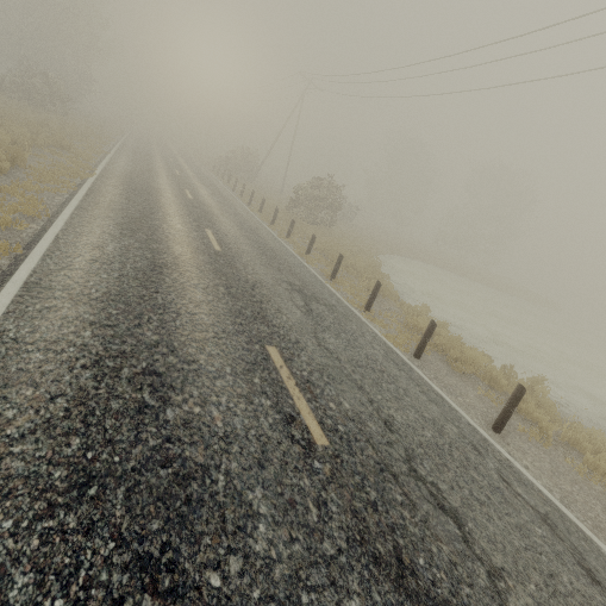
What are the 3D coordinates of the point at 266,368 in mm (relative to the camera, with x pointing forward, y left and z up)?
(5651, 526, -952)

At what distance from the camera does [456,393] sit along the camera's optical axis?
326 inches

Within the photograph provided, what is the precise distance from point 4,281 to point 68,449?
352 cm

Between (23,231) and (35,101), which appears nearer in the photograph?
(23,231)

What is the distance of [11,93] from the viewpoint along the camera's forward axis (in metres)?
28.2

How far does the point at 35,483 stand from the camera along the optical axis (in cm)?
298

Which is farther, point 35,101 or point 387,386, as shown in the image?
point 35,101

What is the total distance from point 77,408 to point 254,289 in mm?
5214

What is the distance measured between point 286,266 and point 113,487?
31.1 ft

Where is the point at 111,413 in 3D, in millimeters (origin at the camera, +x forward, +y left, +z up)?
(3855, 1873, -1082)

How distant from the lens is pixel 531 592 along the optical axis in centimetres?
364

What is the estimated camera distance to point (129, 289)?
6.49 meters

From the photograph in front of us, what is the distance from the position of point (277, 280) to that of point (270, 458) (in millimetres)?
6576

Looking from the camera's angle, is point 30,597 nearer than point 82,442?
Yes

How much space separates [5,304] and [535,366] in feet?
54.1

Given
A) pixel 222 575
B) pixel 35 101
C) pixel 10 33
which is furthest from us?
pixel 10 33

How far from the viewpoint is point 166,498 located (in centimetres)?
320

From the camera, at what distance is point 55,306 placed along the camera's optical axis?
531 cm

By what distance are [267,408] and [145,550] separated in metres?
2.13

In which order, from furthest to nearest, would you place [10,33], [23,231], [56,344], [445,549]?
1. [10,33]
2. [23,231]
3. [56,344]
4. [445,549]

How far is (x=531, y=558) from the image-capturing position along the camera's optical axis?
4.08 meters

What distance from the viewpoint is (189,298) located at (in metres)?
7.00
